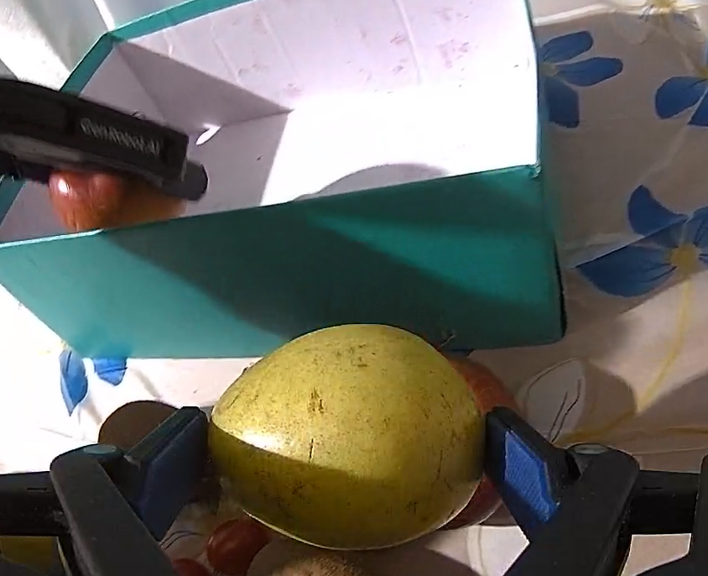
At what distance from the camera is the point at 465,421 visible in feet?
0.41

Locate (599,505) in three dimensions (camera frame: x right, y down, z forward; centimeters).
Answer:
(3.3, 2.9, 7.7)

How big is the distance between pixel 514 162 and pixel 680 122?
0.343 feet

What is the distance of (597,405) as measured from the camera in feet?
0.81

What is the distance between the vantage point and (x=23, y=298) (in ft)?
1.04

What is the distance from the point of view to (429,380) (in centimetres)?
12.3

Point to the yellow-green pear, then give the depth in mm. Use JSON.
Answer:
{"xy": [347, 443], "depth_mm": 114}

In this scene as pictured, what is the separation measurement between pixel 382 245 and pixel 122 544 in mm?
174

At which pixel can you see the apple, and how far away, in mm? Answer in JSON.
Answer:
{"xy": [100, 200], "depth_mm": 231}

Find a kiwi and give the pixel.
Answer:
[133,422]

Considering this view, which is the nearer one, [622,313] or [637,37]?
[622,313]

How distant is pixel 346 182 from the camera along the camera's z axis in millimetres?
379

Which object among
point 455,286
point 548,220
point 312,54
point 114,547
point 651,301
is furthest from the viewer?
point 312,54

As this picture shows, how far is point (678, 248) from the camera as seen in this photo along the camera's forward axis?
275mm

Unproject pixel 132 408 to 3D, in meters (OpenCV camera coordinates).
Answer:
(-0.109, 0.060, 0.291)

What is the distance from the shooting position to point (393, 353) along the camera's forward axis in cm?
12.7

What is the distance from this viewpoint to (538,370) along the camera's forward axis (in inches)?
10.54

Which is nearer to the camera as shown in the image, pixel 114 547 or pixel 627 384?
pixel 114 547

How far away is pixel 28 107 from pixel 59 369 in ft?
0.80

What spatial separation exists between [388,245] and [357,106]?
8.74 inches
